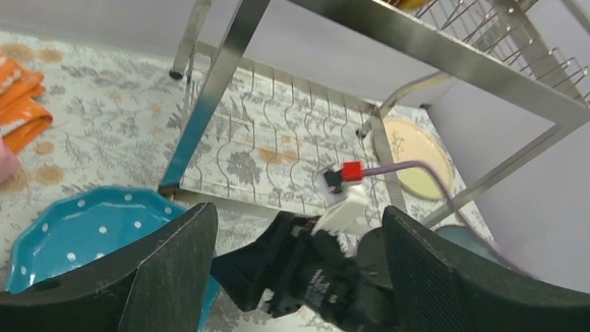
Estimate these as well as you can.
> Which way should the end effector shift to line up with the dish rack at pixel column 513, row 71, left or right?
right
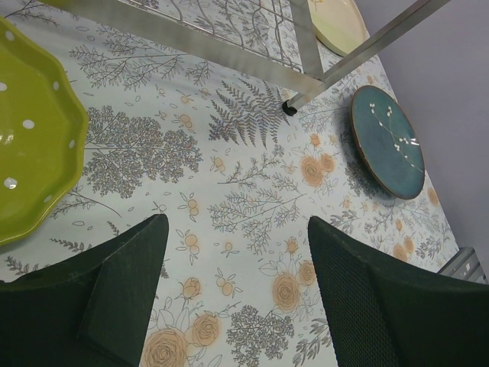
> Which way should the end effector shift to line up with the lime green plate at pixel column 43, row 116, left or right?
left
